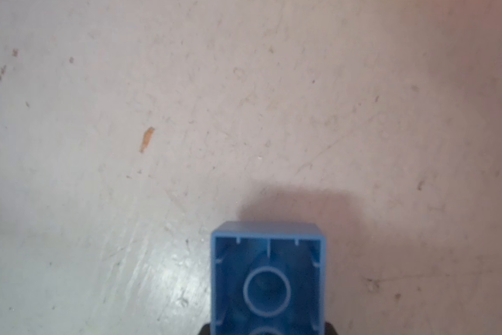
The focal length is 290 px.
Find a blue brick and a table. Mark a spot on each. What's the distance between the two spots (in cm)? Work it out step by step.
Blue brick: pixel (266, 275), depth: about 8.4 cm
Table: pixel (88, 96), depth: about 11.3 cm
Gap in the image plane: about 8.9 cm
Depth gap = 11.3 - 8.4 = 2.9 cm
Distance = sqrt(gap in the image plane^2 + depth gap^2) = sqrt(8.9^2 + 2.9^2) = 9.4 cm
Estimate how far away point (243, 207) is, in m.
0.105
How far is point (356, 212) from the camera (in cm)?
10.0
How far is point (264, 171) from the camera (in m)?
0.104
